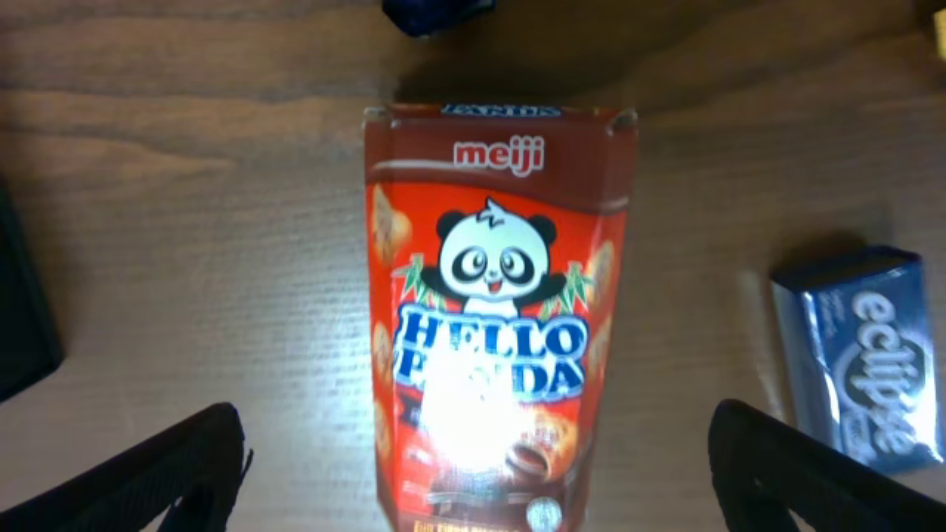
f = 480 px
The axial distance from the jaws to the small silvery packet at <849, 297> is 6 centimeters.
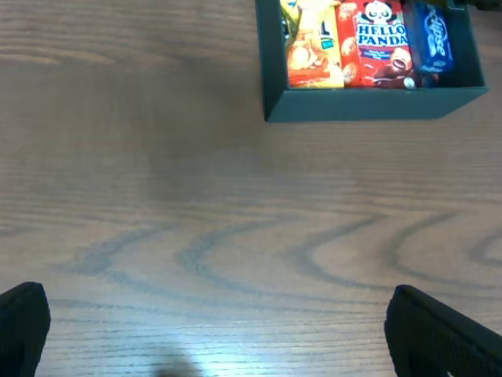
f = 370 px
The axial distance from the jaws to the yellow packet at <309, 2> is 33 centimeters.
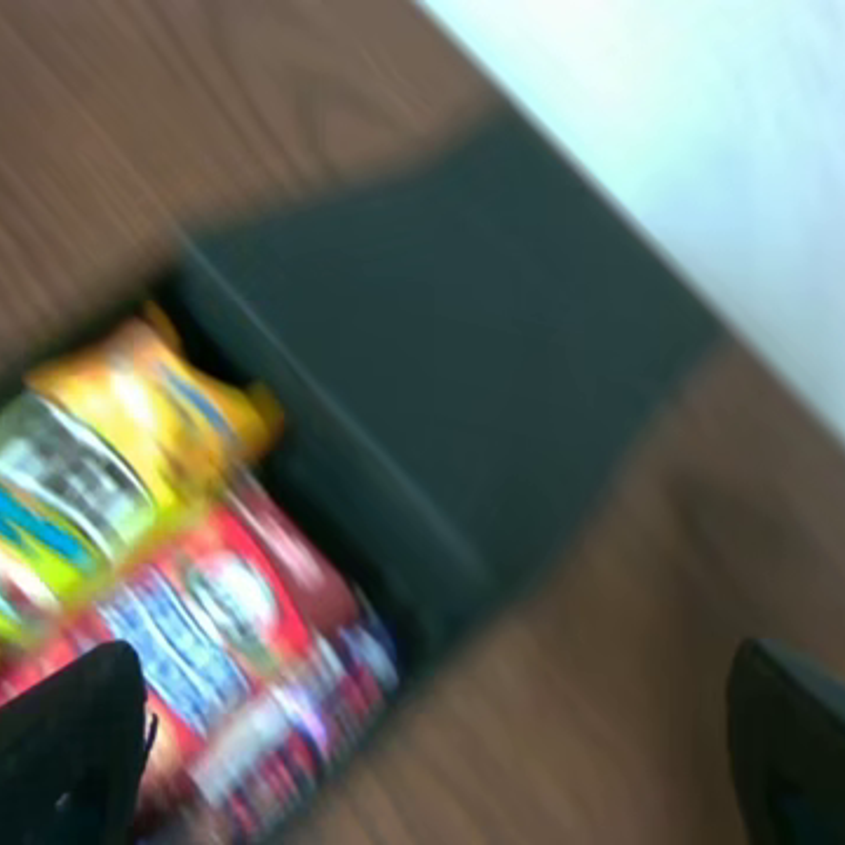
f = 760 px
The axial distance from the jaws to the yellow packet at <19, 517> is 18 centimeters.
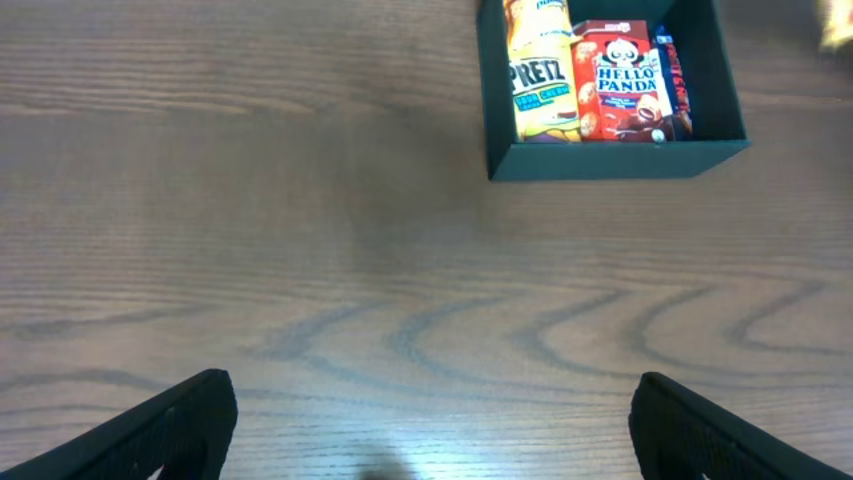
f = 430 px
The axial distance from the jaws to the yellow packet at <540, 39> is 37 centimeters.
